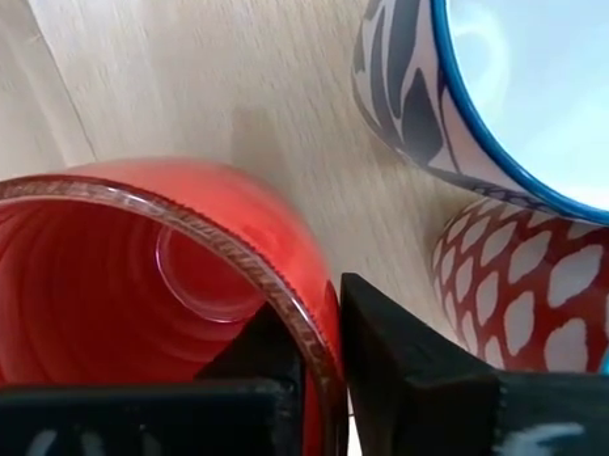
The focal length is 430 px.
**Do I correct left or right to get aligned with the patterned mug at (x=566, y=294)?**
Right.

